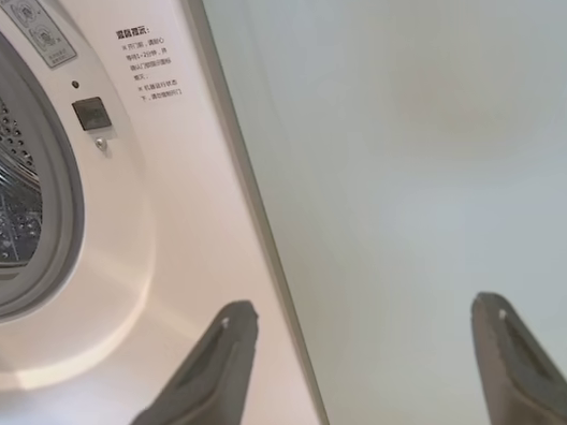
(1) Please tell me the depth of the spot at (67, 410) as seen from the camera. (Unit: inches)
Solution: ~21.6 in
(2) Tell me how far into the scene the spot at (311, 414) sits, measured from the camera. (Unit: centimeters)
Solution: ~50.7 cm
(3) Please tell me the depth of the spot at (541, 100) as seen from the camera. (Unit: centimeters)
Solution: ~32.5 cm
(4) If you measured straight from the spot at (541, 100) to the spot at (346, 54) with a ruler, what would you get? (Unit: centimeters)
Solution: ~13.1 cm
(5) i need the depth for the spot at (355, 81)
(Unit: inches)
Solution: ~13.4 in
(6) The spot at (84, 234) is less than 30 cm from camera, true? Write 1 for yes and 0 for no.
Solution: 0
